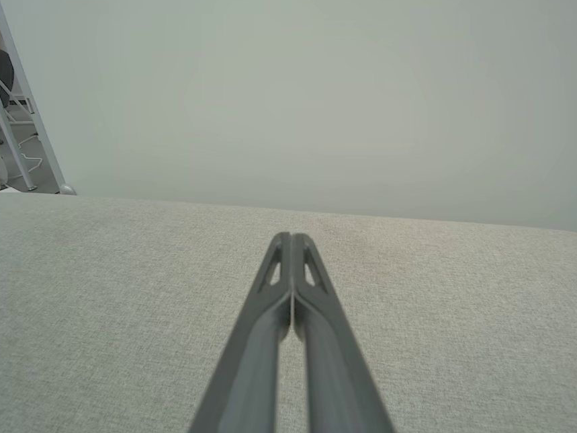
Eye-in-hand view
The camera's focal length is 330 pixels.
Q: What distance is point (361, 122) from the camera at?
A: 525 millimetres
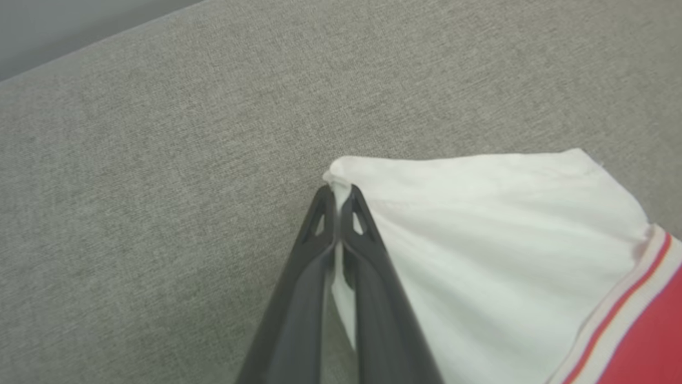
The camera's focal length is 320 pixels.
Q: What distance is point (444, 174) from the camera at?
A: 123 millimetres
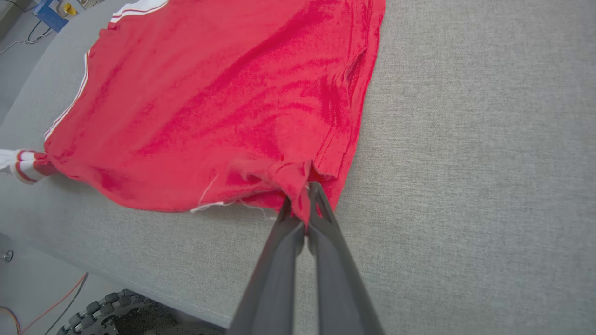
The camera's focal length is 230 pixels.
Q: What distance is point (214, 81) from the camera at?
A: 228 millimetres
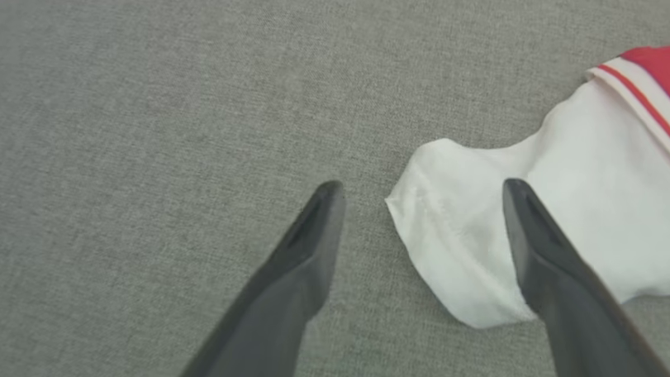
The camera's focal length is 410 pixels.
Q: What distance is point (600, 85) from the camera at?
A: 146 millimetres
